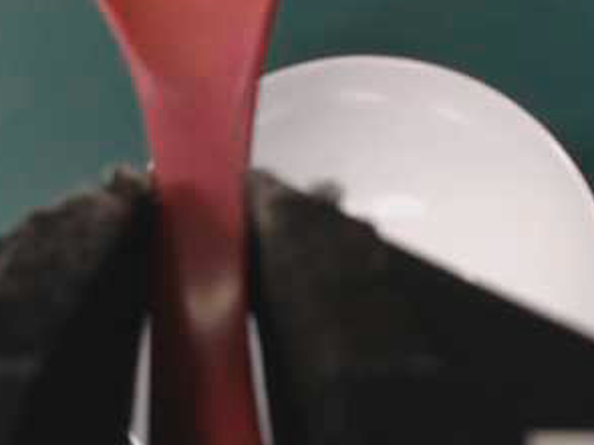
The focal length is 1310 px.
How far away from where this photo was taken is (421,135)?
43.6 cm

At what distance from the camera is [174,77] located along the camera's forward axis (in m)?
0.169

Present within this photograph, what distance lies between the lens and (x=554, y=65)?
480 millimetres

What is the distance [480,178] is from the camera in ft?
1.407

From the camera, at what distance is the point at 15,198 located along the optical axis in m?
0.495

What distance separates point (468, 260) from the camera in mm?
440

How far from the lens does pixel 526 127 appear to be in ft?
1.312

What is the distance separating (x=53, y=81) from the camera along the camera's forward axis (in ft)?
1.678

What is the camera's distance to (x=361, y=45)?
0.496m
